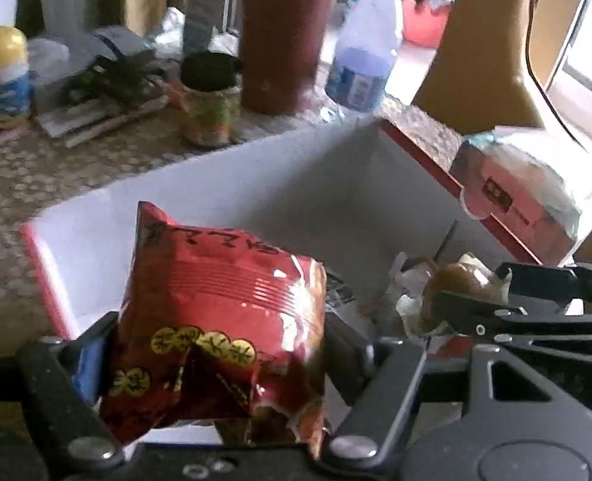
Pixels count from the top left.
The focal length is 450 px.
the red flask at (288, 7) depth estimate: 41.1 cm
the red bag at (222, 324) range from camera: 11.3 cm
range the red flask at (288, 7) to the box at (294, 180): 20.6 cm
